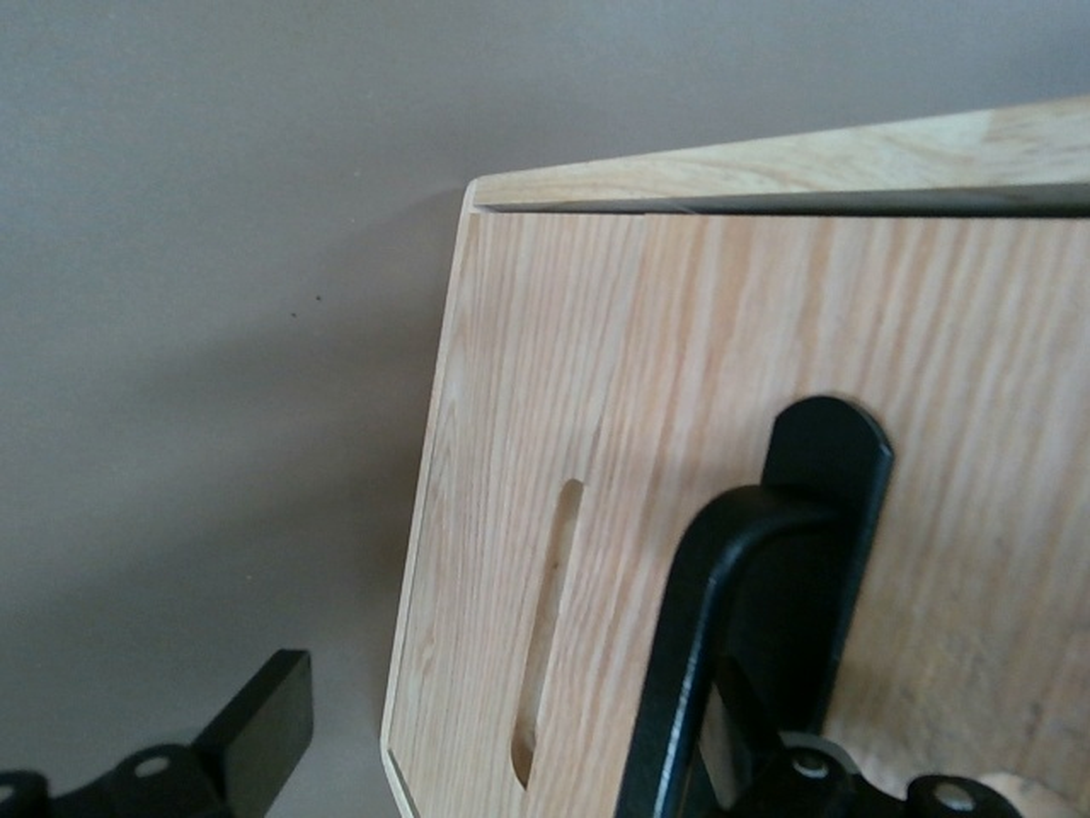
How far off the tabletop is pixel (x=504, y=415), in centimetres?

9cm

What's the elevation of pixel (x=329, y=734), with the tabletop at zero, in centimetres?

0cm

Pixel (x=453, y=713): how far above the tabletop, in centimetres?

9cm

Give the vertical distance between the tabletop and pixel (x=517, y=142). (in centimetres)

0cm

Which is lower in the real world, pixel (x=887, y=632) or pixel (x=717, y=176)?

pixel (x=717, y=176)

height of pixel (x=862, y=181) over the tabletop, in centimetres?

24cm

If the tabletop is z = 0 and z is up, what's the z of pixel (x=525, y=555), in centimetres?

13cm

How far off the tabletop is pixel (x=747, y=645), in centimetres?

24cm

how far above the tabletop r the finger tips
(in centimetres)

20cm

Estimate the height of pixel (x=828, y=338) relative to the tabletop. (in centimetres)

24cm

